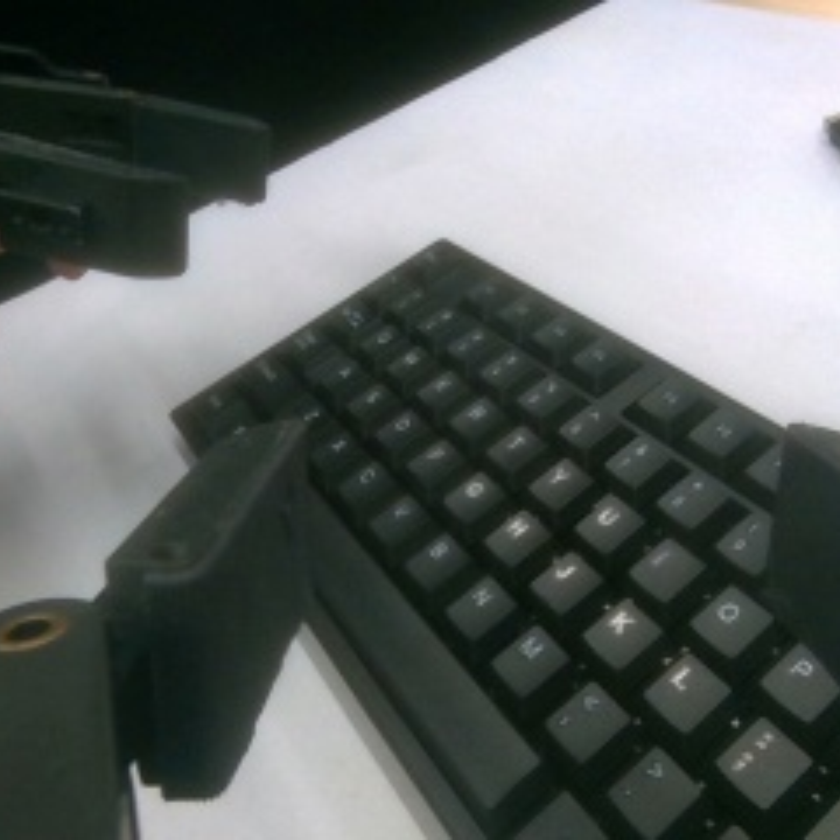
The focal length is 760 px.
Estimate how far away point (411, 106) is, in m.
0.458
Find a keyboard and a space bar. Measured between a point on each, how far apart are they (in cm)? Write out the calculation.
Keyboard: at (593, 691), depth ≈ 16.2 cm
Space bar: at (481, 750), depth ≈ 16.0 cm
Difference across the image ≈ 2.7 cm
Depth difference = 16.2 - 16.0 = 0.2 cm
Distance = √(difference across the image² + depth difference²) = √(2.7² + 0.2²) = 2.7 cm
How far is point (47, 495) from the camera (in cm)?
28.0
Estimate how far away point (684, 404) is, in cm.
21.0
